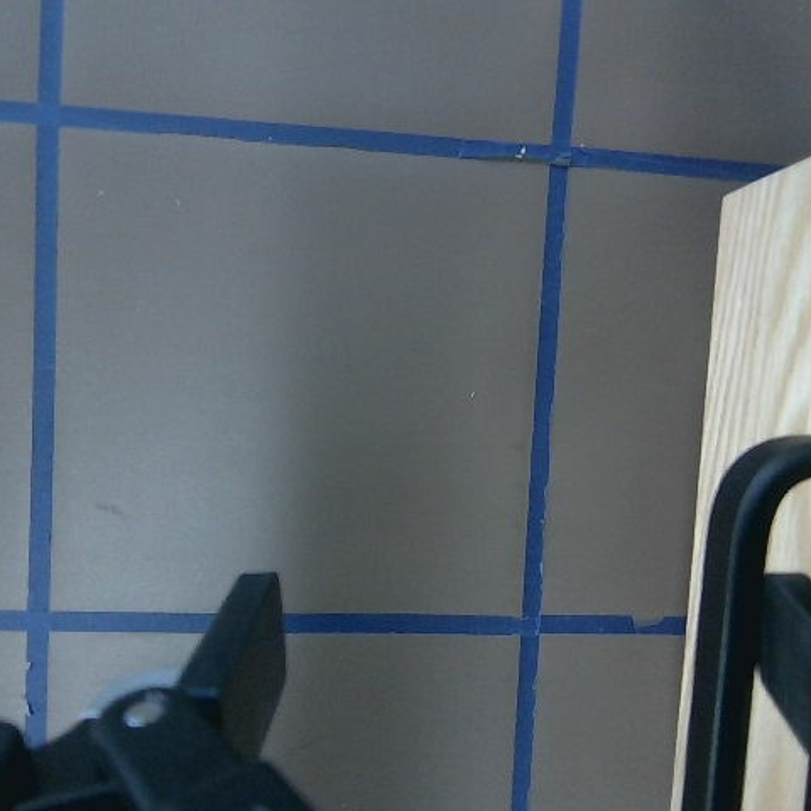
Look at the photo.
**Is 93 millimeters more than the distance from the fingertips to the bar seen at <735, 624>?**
yep

